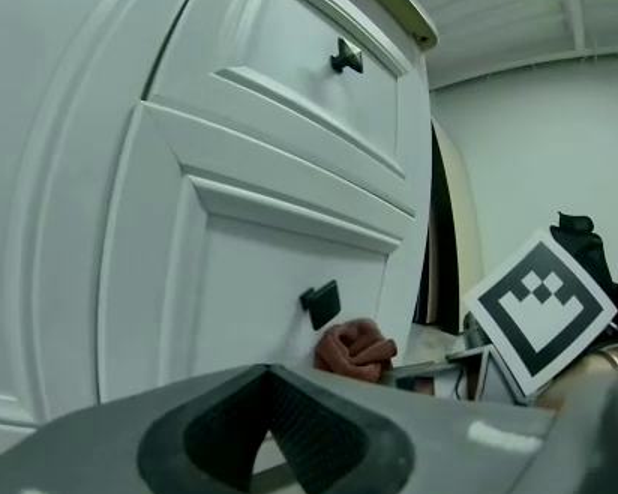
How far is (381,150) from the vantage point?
231 mm

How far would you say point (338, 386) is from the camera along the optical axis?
0.282ft

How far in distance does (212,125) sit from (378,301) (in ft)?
0.74

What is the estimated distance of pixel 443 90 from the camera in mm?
2342

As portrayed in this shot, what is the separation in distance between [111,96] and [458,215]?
2.05 metres

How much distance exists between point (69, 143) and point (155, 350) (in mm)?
117

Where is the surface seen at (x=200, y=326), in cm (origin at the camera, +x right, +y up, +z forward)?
(-6.3, -4.8, 11.8)

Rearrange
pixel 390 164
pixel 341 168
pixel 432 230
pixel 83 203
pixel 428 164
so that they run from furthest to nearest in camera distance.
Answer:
pixel 432 230, pixel 428 164, pixel 390 164, pixel 341 168, pixel 83 203

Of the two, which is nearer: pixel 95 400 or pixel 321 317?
pixel 95 400

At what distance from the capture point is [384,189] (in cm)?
23.1

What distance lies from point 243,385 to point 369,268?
171 mm

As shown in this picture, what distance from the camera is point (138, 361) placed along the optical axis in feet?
0.30

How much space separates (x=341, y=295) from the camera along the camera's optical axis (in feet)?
0.66

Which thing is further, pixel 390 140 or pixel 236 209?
pixel 390 140

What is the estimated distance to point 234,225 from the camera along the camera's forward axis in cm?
12.9

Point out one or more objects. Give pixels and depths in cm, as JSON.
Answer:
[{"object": "cloth", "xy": [354, 349], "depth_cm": 18.5}, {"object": "knob", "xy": [320, 304], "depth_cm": 16.1}]

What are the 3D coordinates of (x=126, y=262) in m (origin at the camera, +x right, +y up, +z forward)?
(-0.087, -0.007, 0.086)

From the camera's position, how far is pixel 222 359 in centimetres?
13.0
